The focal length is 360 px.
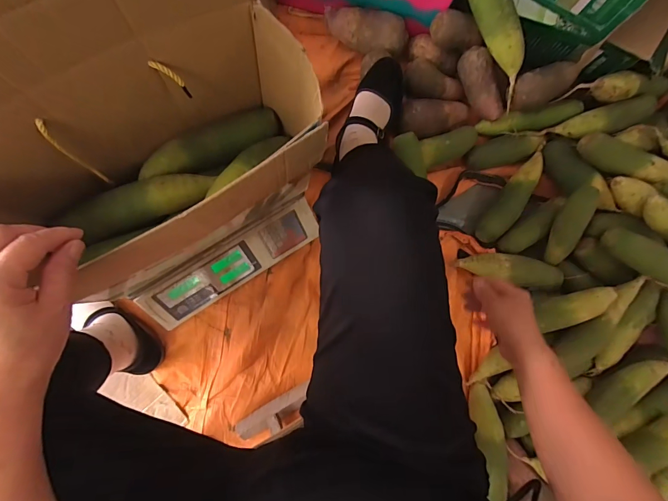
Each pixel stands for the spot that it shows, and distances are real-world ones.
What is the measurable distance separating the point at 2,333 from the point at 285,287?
480 mm

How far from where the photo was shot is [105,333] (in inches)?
20.57

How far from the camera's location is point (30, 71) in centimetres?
30.6

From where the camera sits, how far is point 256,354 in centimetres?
66.1

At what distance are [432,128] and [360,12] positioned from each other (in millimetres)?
264

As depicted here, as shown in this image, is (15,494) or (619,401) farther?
(619,401)

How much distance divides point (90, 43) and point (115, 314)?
41.8 cm

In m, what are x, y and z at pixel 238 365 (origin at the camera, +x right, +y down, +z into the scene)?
(-0.176, 0.210, 0.648)

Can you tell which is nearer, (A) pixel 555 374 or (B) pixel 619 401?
(A) pixel 555 374

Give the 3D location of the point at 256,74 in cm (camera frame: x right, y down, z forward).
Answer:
(-10.3, -23.0, 47.0)

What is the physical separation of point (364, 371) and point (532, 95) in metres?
0.641

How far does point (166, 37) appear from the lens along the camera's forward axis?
13.74 inches

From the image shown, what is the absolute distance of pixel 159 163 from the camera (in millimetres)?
484

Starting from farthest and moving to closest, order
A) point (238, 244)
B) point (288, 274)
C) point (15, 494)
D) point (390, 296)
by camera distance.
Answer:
point (288, 274) → point (238, 244) → point (390, 296) → point (15, 494)

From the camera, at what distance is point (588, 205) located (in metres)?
0.664

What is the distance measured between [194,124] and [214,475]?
16.95 inches

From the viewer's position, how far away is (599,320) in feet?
2.176

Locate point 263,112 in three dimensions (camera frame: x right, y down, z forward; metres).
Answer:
(-0.103, -0.198, 0.517)

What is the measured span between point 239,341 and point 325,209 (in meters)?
0.425

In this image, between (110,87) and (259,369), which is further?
(259,369)

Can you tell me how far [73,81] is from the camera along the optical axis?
13.30 inches

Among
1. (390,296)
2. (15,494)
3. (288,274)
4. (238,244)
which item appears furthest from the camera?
(288,274)

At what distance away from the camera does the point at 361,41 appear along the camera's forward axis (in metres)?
0.718
